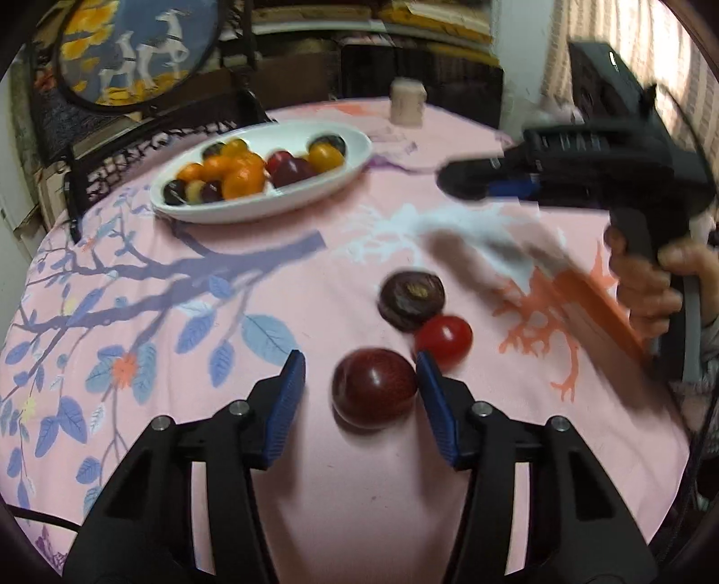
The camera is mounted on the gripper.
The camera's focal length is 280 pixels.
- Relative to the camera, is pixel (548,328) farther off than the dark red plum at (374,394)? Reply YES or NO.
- YES
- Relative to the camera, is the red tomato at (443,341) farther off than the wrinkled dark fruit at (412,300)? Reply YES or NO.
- NO
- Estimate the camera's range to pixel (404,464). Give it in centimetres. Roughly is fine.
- 11 centimetres
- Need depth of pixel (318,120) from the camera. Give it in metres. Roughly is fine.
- 0.46 metres
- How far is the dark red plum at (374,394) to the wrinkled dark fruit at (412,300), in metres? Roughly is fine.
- 0.06 metres
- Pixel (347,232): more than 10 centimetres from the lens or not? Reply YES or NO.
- YES
